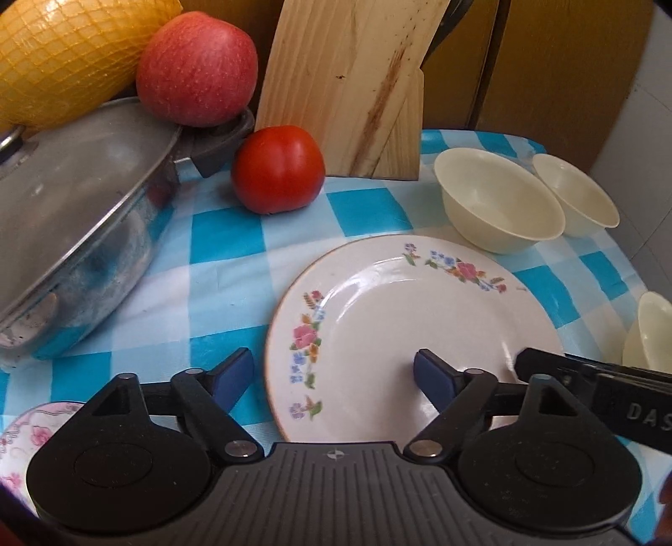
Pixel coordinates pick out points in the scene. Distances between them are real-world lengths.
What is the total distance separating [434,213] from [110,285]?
0.792 feet

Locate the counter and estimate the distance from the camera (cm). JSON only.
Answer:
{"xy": [235, 235], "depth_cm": 22.0}

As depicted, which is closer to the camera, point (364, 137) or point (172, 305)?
point (172, 305)

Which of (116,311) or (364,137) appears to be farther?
(364,137)

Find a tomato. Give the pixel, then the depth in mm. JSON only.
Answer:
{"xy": [278, 168], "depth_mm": 198}

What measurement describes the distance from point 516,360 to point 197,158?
22.6cm

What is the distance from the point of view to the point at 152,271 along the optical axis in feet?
0.64

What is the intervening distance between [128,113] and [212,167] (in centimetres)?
10.0

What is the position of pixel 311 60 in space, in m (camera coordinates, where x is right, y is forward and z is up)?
(-0.017, 0.185, 0.162)

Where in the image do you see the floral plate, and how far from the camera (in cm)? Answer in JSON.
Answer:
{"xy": [402, 328], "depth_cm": 17.1}

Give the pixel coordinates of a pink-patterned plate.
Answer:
[24, 433]

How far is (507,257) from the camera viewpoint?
228mm

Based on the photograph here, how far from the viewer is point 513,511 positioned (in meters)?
0.04

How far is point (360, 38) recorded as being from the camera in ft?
0.57

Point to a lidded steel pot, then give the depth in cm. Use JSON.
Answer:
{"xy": [80, 218], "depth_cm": 19.3}

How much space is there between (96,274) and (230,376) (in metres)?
0.09

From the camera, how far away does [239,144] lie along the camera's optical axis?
0.661 ft

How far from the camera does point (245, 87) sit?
0.16 meters

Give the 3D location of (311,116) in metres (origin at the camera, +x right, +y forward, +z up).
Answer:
(-0.019, 0.223, 0.132)

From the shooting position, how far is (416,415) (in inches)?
5.65

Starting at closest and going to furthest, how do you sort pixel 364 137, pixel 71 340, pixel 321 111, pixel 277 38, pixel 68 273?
pixel 68 273 → pixel 71 340 → pixel 277 38 → pixel 321 111 → pixel 364 137

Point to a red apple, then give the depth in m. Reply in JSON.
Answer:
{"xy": [197, 69], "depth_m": 0.129}

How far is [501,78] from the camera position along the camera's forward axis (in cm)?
29.2
